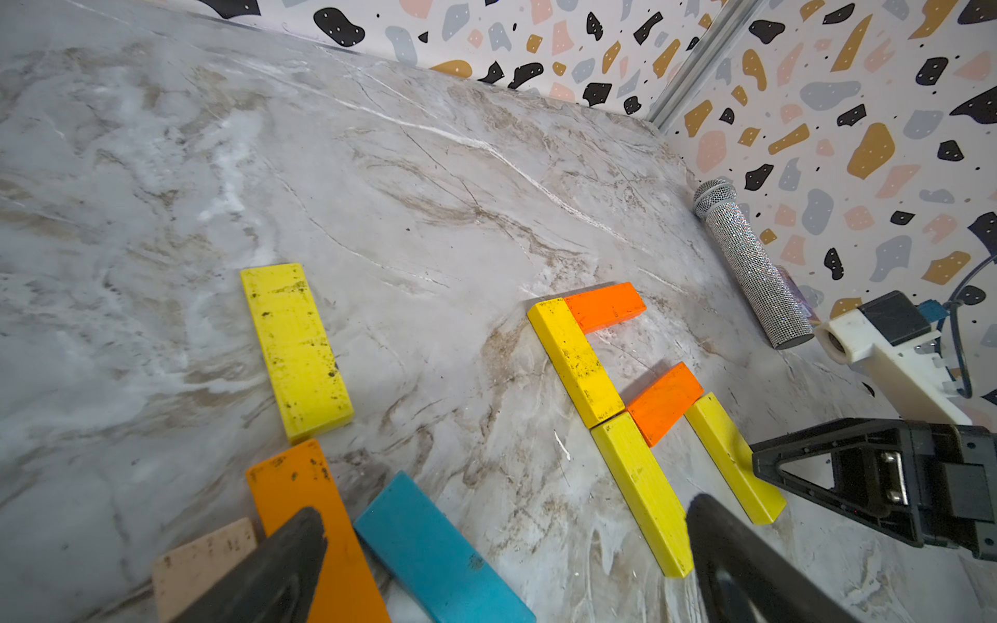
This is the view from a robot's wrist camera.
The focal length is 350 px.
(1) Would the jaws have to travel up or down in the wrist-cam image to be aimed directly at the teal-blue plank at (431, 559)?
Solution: down
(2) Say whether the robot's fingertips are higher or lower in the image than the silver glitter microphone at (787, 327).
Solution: lower
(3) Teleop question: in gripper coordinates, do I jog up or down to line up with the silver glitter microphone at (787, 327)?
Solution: down
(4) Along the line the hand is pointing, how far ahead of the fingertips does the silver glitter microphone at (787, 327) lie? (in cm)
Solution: 27.4 centimetres
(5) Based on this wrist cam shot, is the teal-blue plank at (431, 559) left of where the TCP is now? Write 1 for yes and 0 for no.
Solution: 1
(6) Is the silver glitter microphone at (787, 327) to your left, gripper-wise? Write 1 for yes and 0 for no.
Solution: 0
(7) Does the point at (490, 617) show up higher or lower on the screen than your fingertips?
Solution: lower
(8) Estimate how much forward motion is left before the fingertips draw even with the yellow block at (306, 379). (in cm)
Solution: 7.7 centimetres
